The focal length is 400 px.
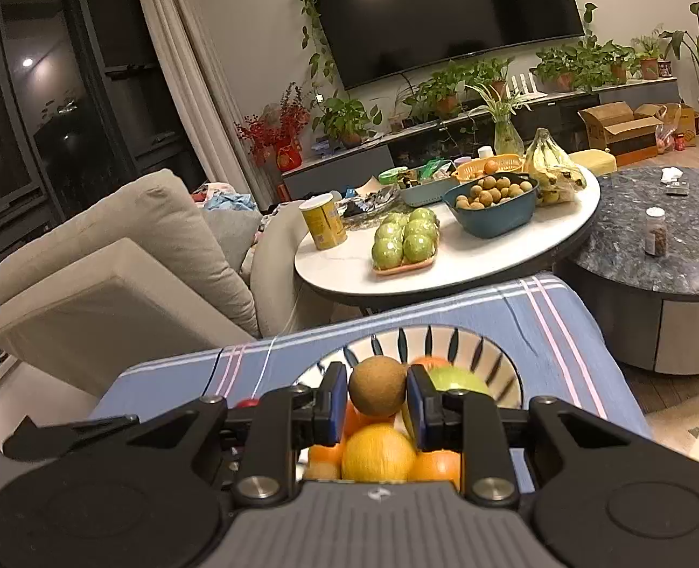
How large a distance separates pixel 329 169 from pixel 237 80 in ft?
3.004

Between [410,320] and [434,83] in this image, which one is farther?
[434,83]

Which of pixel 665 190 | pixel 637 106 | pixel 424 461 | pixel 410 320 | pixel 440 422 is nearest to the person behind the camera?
pixel 440 422

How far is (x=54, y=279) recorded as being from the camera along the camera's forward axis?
57.0 centimetres

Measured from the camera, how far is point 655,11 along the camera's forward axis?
166.4 cm

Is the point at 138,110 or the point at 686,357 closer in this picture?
the point at 686,357

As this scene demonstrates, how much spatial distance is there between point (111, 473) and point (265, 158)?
262.5 cm

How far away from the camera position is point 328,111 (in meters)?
2.263

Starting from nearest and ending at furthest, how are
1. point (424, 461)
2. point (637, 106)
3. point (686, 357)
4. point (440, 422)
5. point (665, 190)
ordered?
point (440, 422) → point (424, 461) → point (686, 357) → point (665, 190) → point (637, 106)

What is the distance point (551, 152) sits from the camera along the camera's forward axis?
29.66 inches

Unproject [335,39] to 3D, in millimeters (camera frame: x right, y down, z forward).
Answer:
(-108, -1521, 2161)

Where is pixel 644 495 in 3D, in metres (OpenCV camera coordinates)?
(0.045, 0.034, 0.043)

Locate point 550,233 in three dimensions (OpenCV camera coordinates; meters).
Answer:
(0.368, -0.091, 0.666)

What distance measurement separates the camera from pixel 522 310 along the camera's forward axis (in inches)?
13.45

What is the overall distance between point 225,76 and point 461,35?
155.3 centimetres

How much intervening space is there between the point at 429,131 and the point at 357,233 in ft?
4.942

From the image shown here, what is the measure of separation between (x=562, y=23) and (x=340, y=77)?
149.9 cm

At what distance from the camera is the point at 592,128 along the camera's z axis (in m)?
1.822

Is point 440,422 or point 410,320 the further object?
point 410,320

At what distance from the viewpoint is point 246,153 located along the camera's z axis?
8.111ft

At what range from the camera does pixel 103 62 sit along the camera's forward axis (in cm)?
156.3

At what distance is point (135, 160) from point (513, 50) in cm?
229.6

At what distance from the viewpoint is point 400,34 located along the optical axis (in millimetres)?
2098
